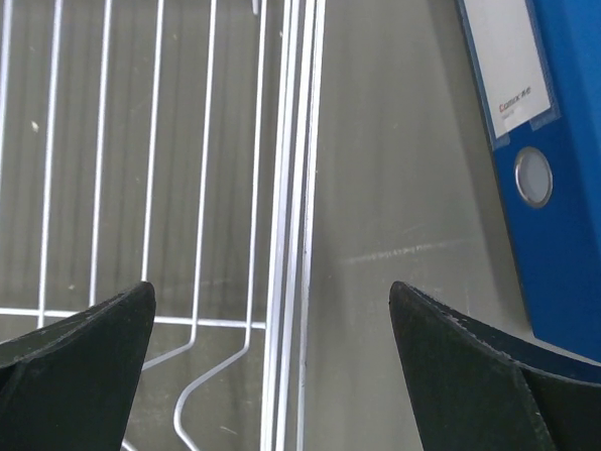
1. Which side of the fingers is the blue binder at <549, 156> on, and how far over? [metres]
0.126 m to the right.
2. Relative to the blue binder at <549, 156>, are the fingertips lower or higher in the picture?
Lower.
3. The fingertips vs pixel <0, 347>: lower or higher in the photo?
Higher.
